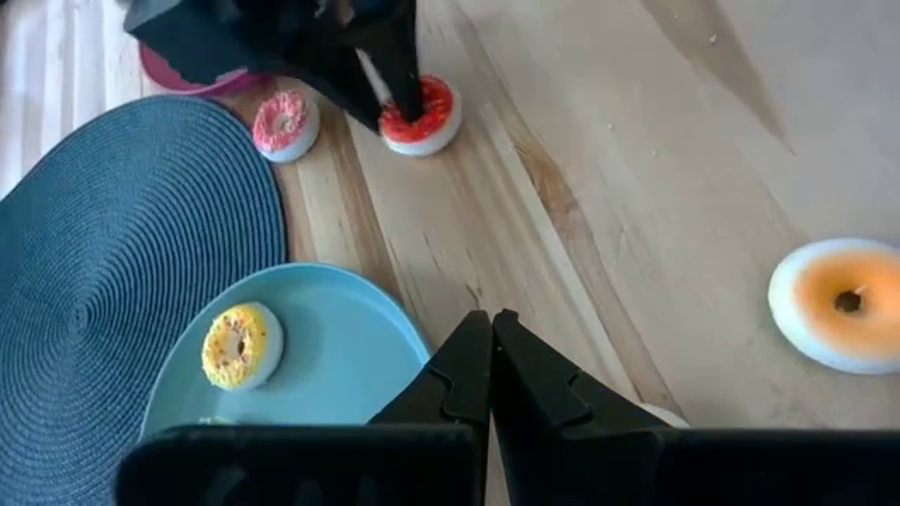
Question: If every pixel's x were replaced by width minus x, which side would the tiny pink donut near [286, 127] land on, left or right?
A: right
B: left
Answer: A

Question: Sweeping a ruler's edge bottom-to-top across the picture, which object does it meet first, the yellow donut near [234, 346] or the tiny pink donut near [286, 127]?
A: the tiny pink donut
B: the yellow donut
Answer: B

Question: Should a person facing the camera turn right to look at the yellow donut near [234, 346]?
A: no
B: yes
Answer: B

